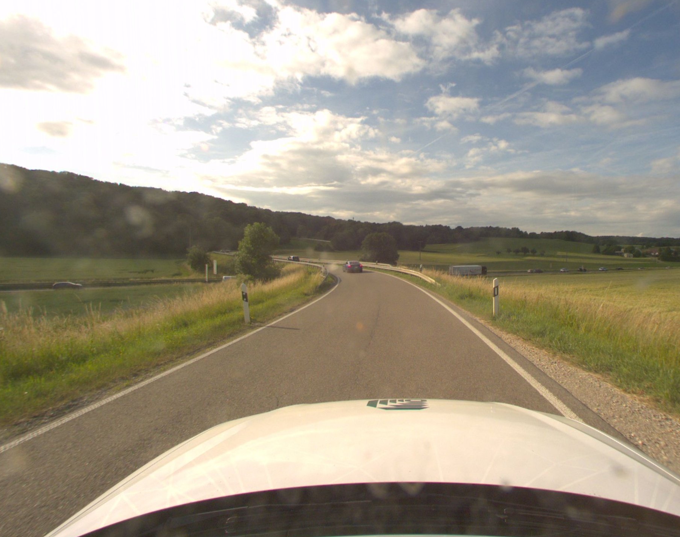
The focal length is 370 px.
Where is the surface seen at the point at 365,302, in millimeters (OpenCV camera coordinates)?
(1037, 1284, 13945)

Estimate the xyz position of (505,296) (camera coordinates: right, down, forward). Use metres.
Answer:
(6.12, 1.03, 12.72)

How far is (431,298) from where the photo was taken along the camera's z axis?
14364 mm

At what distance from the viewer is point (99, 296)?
6294 cm

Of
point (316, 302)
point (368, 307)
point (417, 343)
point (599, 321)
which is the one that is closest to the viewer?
point (417, 343)

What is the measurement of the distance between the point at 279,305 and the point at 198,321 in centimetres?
451

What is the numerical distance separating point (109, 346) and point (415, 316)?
6750 mm

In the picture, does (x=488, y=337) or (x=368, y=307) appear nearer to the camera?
(x=488, y=337)

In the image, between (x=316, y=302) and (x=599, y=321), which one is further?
(x=316, y=302)

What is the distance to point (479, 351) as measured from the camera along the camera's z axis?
5734 mm

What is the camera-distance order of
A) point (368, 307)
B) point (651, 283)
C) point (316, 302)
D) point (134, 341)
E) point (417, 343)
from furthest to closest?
point (651, 283) → point (316, 302) → point (368, 307) → point (134, 341) → point (417, 343)

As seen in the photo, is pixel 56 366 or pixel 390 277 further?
pixel 390 277

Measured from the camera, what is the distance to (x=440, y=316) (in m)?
9.52

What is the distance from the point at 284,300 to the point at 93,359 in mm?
8309

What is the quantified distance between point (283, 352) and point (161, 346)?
2.32 metres

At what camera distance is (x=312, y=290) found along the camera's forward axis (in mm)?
19093

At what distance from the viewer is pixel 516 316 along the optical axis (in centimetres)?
811

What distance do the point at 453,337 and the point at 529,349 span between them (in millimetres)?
1437

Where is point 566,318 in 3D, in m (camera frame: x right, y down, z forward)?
(5.68, 1.26, 8.46)

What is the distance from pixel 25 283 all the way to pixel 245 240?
2521 inches

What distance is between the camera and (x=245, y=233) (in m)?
46.9

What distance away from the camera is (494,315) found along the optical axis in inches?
338

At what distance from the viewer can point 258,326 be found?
9.80 metres
